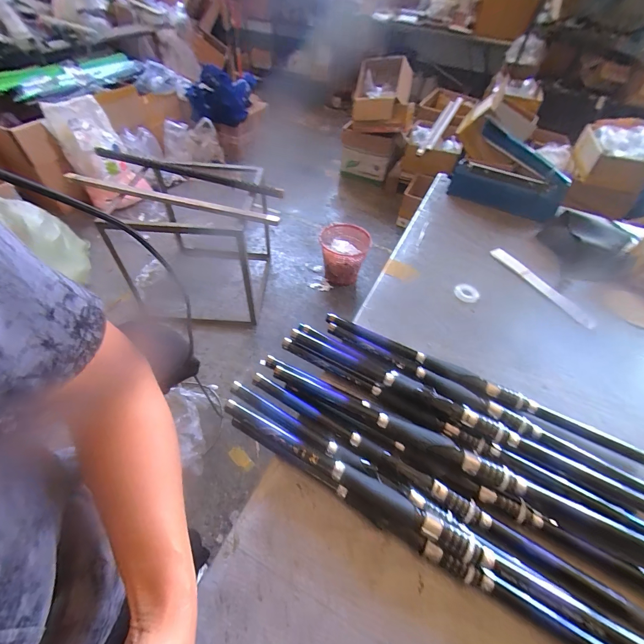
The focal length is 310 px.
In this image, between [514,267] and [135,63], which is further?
[135,63]

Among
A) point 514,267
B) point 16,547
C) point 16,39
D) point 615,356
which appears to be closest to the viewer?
point 16,547

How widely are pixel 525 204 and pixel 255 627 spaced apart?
101.4 centimetres

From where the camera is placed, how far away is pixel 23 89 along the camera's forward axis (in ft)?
5.21

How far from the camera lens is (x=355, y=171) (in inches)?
97.11

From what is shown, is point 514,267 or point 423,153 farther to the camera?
point 423,153

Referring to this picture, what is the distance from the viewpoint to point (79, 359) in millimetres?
200

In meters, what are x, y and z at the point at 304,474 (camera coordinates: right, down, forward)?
(-0.023, 0.203, 0.413)

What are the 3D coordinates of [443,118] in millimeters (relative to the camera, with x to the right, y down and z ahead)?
(828, -1392, 2121)

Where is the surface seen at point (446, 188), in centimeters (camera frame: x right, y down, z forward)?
(36.4, -39.1, 91.1)

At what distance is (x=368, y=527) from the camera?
1.246 feet

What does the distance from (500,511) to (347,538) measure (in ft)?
0.63

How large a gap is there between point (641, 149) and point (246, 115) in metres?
2.47

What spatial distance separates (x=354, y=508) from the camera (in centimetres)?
39.0

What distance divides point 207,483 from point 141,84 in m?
2.43

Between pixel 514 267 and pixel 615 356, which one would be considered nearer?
pixel 615 356

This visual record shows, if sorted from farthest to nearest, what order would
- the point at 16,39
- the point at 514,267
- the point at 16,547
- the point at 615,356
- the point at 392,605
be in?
the point at 16,39
the point at 514,267
the point at 615,356
the point at 392,605
the point at 16,547

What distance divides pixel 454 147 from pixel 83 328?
8.140 feet

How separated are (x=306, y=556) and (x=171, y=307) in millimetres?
1510

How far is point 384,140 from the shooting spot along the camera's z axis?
2.17m

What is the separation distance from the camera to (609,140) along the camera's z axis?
68.94 inches

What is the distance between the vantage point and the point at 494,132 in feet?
2.59

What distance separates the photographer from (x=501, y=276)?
70.8 cm
